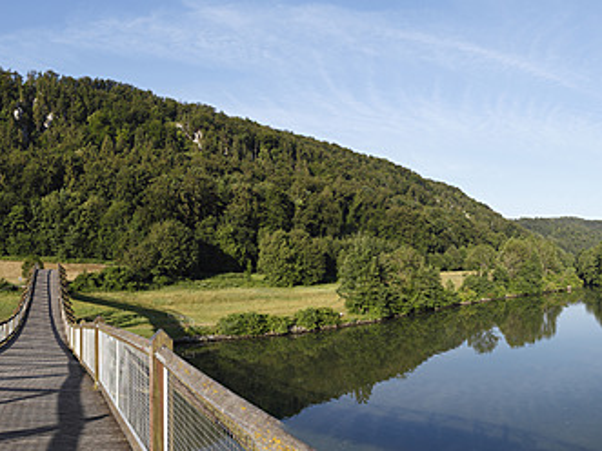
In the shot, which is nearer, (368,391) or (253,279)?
(368,391)

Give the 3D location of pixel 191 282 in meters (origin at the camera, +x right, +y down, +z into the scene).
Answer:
(-14.71, 7.76, 72.57)

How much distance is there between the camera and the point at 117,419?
665cm

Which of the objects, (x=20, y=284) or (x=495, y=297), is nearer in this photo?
(x=20, y=284)

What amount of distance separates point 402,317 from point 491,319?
30.2 ft

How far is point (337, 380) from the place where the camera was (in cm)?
3345

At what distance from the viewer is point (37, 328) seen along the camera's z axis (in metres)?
24.9

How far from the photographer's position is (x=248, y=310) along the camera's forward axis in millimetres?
55239

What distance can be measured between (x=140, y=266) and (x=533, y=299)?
5438cm

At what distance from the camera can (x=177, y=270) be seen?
7415 cm

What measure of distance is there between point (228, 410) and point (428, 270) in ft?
222

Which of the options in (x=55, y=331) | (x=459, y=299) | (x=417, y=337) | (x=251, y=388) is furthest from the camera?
(x=459, y=299)

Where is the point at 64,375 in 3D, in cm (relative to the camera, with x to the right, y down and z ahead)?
(-489, 311, 1101)

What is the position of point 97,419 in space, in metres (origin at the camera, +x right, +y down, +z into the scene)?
(-2.63, 2.50, 6.89)

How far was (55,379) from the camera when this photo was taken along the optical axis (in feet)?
34.3

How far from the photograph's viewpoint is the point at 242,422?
2.06 metres

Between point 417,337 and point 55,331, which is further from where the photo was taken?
point 417,337

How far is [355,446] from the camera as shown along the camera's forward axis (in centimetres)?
2294

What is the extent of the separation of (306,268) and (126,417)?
73.0 m

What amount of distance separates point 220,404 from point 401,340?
45.5 meters

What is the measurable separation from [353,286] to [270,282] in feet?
60.8

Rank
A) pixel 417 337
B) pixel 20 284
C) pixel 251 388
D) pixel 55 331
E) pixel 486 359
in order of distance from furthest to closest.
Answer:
1. pixel 20 284
2. pixel 417 337
3. pixel 486 359
4. pixel 251 388
5. pixel 55 331

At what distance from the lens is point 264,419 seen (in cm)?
193
